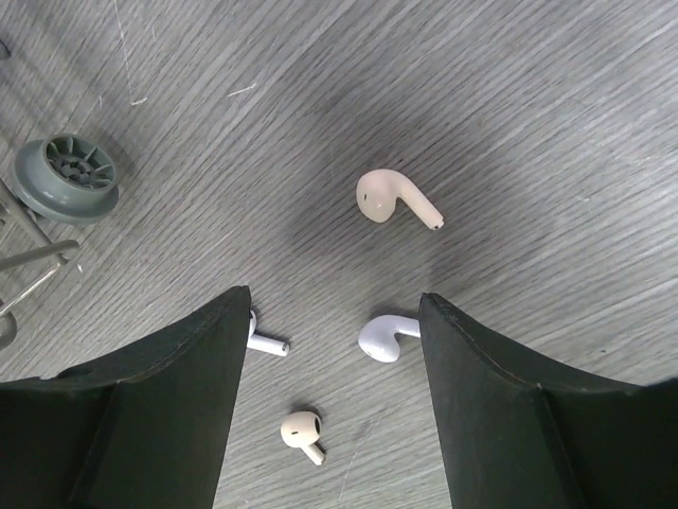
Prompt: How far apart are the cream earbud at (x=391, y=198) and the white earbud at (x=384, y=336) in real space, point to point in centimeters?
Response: 5.7 cm

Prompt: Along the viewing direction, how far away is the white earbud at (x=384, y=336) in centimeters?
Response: 16.3 cm

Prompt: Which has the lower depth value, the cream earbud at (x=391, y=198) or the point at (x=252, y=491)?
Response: The cream earbud at (x=391, y=198)

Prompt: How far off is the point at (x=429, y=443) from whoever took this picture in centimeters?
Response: 18.1 cm

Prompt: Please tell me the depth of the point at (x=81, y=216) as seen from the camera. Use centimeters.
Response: 15.1 cm

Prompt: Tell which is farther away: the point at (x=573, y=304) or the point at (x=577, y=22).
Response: The point at (x=573, y=304)

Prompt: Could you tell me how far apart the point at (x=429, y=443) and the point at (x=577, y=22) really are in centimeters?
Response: 16.4 cm

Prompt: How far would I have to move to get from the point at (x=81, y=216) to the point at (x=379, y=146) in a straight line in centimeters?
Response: 11.1 cm

